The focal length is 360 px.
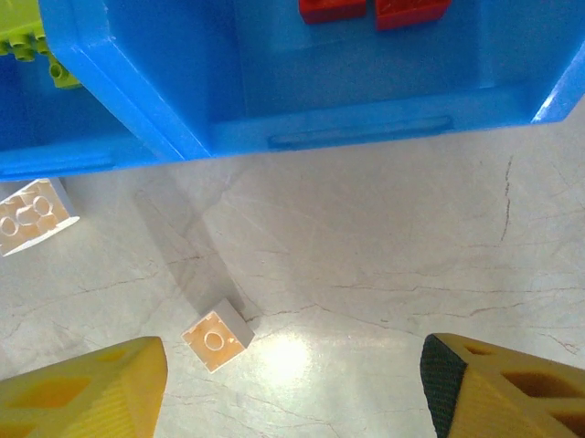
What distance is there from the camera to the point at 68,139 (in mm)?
236

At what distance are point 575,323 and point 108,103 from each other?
0.253 metres

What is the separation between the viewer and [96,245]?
253 millimetres

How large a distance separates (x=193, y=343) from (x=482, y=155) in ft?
0.658

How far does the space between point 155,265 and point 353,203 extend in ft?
0.458

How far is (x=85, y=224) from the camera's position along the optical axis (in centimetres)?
25.1

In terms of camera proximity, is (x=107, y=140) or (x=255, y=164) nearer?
(x=107, y=140)

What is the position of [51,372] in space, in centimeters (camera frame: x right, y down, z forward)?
(-4.7, 3.0, 7.1)

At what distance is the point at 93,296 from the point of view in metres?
0.262

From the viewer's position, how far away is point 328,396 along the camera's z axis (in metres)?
0.237

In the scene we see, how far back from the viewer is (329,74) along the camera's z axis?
7.64 inches

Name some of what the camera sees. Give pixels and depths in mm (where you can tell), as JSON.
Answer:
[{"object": "small tan brick", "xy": [216, 336], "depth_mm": 222}, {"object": "red bricks", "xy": [395, 13]}]

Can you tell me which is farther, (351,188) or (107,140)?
(351,188)

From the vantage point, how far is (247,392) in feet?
0.820

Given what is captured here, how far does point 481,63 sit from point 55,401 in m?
0.212

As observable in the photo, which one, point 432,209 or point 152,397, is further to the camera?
point 432,209

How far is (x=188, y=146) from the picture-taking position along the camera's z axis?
15.4cm

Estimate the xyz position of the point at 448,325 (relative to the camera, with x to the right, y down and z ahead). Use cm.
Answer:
(9.4, 6.2, 21.1)
